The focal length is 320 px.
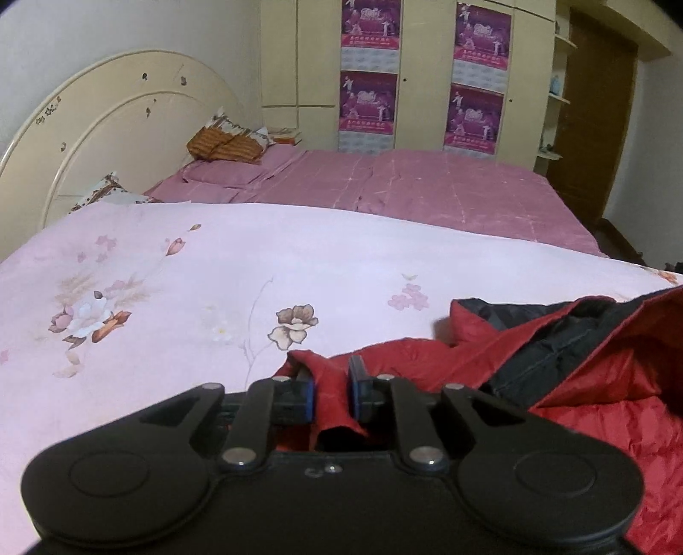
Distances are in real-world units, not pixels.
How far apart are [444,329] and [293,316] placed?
143mm

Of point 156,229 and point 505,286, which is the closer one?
point 505,286

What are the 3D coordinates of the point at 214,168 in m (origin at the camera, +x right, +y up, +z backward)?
(-0.562, 0.567, -1.346)

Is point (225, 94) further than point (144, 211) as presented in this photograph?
Yes

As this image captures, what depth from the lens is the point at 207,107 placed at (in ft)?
4.585

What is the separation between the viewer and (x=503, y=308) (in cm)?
28.1

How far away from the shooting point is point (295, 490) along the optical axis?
0.052 meters

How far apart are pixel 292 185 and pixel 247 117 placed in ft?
3.240

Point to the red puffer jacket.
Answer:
(576, 384)

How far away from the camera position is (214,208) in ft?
1.434

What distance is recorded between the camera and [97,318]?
0.271 meters

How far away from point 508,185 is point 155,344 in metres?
1.584

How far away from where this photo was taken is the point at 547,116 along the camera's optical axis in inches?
78.20

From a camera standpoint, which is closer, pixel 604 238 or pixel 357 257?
pixel 357 257

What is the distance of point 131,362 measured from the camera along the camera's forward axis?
0.236 m

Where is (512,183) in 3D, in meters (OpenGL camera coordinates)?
(0.901, 0.537, -1.369)

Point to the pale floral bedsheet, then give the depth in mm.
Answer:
(170, 278), 325 mm

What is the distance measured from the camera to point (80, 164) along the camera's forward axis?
0.747 meters

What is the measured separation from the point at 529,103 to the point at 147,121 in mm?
2347
